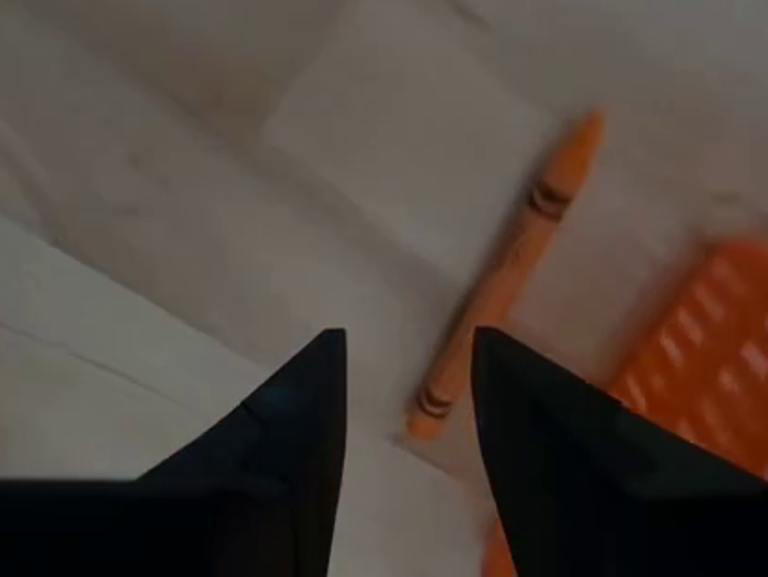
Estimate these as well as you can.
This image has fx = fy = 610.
> from the fingertips, is the single orange crayon seen at (506, 276) under 7 centimetres away
Yes.
